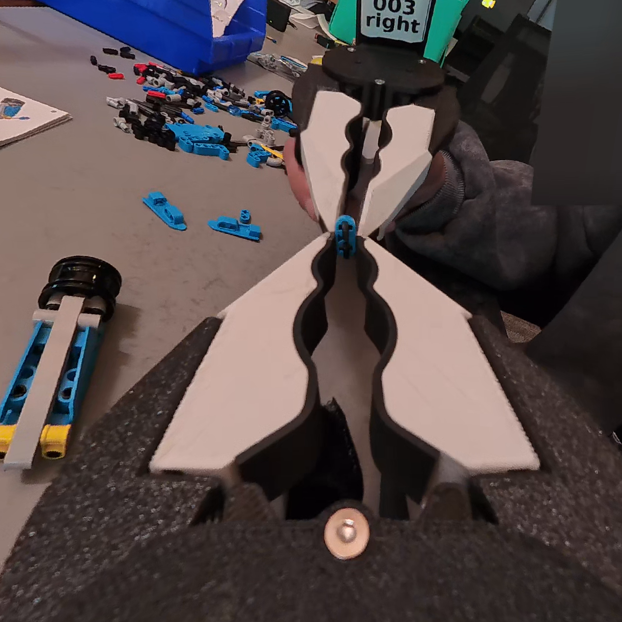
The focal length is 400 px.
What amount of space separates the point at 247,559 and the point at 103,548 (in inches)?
0.84

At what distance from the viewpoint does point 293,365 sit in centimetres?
8.3

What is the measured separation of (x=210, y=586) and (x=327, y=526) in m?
0.015

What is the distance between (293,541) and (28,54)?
0.517m

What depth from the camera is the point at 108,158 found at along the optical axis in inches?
12.69

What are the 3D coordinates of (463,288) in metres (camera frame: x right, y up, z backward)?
(0.136, 0.021, -0.334)

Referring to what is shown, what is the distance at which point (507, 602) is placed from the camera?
1.83 inches

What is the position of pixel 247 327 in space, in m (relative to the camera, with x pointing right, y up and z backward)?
(-0.014, -0.003, -0.093)

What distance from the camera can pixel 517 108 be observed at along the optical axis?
49.33 inches

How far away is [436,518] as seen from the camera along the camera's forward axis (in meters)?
0.058

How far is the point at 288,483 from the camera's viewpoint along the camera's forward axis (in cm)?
7.9

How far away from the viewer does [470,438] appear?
0.067 meters

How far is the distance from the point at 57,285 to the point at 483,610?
0.202 meters

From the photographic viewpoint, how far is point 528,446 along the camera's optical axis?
6.5 cm

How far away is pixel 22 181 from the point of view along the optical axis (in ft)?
0.890

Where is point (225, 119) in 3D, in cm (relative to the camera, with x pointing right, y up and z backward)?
(-9.6, 22.5, -45.5)
